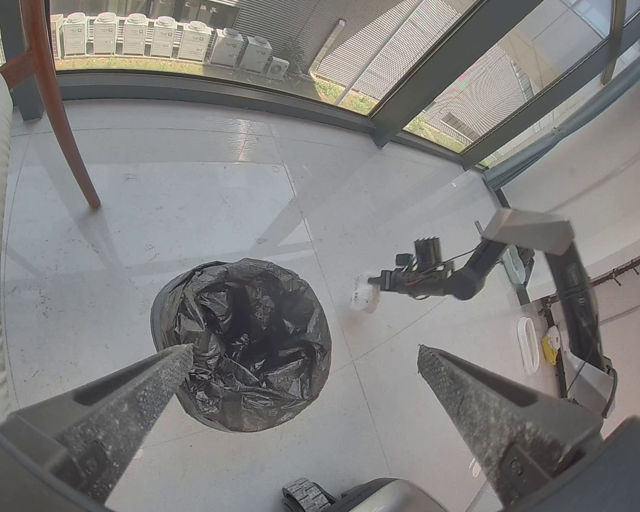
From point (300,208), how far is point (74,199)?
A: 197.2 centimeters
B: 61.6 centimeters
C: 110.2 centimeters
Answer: B
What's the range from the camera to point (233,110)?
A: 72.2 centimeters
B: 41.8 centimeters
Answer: A
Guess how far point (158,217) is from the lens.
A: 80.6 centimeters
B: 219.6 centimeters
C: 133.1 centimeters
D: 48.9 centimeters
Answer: D
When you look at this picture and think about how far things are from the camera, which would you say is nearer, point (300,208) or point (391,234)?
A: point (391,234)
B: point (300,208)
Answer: B
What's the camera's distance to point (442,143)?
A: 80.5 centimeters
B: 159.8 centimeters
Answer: B
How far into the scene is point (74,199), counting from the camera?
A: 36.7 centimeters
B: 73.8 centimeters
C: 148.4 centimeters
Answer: A
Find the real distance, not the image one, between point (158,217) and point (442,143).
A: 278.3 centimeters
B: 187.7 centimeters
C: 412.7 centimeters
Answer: B
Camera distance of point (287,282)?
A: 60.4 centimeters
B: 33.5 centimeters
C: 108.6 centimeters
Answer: B
